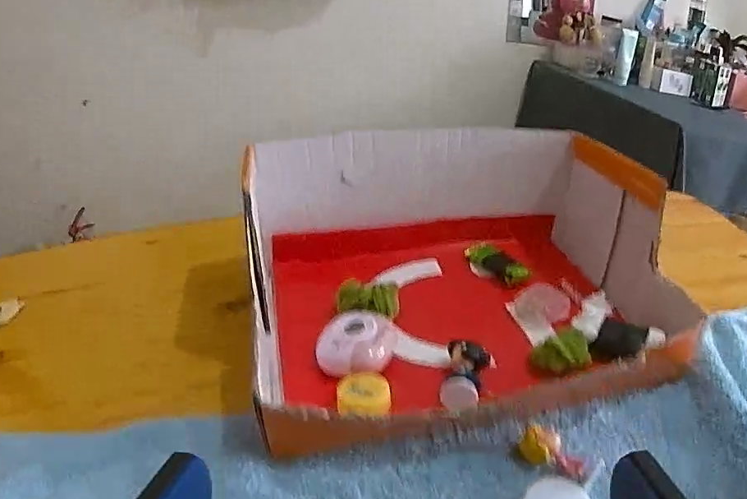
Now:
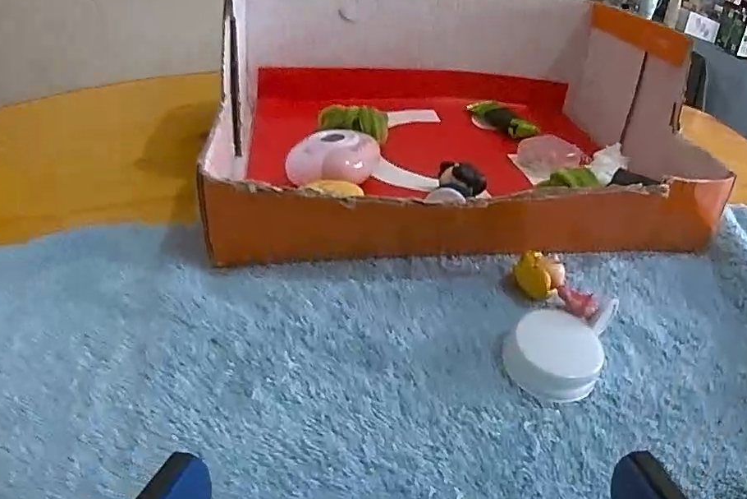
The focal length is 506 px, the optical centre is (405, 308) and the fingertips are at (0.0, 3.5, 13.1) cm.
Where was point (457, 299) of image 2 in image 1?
[475, 474]
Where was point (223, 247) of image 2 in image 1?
[280, 448]
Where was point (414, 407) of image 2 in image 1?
out of view
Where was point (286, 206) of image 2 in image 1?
[333, 423]
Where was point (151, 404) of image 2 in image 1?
out of view
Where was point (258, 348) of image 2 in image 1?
out of view
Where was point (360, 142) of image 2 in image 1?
[379, 331]
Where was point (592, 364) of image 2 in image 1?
out of view
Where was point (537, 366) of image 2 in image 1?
out of view
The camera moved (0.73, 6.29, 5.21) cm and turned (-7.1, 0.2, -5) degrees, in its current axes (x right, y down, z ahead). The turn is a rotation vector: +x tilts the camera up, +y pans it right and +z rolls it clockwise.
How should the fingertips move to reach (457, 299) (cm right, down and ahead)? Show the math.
Match in image 1: (475, 474)
Lens distortion: too large to triangulate
Estimated depth ≈ 21.8 cm
Right of the camera = (x - centre x) × depth / focal length = (457 - 405) × 21.8 / 506 = 2.2 cm
Down from the camera = (y - centre y) × depth / focal length = (299 - 308) × 21.8 / 506 = -0.4 cm
Offset = (right, down, depth) - fingertips = (2.2, -0.4, 21.8) - (0.0, 3.5, 13.1) = (2.2, -3.9, 8.7) cm
Would closing now pinch that exact spot? no
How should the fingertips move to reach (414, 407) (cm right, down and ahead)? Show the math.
Match in image 1: out of view, so can't triangulate
Estimated depth ≈ 17.4 cm
Right of the camera = (x - centre x) × depth / focal length = (414 - 405) × 17.4 / 506 = 0.3 cm
Down from the camera = (y - centre y) × depth / focal length = (407 - 308) × 17.4 / 506 = 3.4 cm
Offset = (right, down, depth) - fingertips = (0.3, 3.4, 17.4) - (0.0, 3.5, 13.1) = (0.3, -0.1, 4.3) cm
Would closing now pinch that exact spot? no
